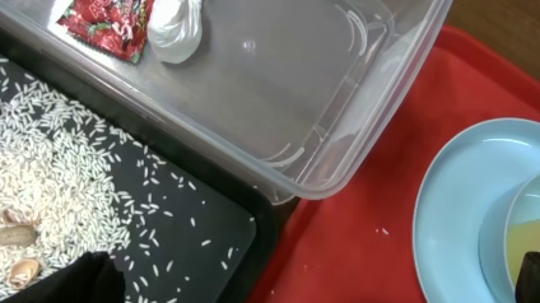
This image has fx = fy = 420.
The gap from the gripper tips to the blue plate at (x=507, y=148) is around 0.283 m.
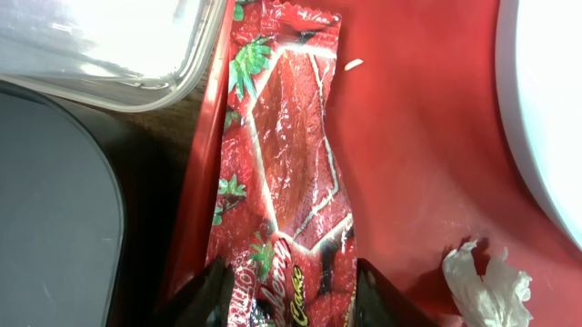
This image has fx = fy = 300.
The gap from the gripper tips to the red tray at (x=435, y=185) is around 0.057 m.
